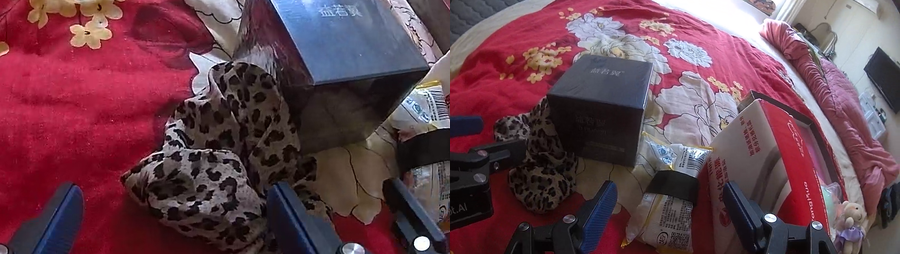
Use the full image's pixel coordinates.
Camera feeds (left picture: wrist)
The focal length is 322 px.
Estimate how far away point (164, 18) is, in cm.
19.4
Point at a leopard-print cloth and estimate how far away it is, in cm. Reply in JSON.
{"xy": [223, 170], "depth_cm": 12.6}
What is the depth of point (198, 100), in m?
0.14
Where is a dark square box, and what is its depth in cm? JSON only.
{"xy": [327, 50], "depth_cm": 11.9}
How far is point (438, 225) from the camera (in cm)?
13.6
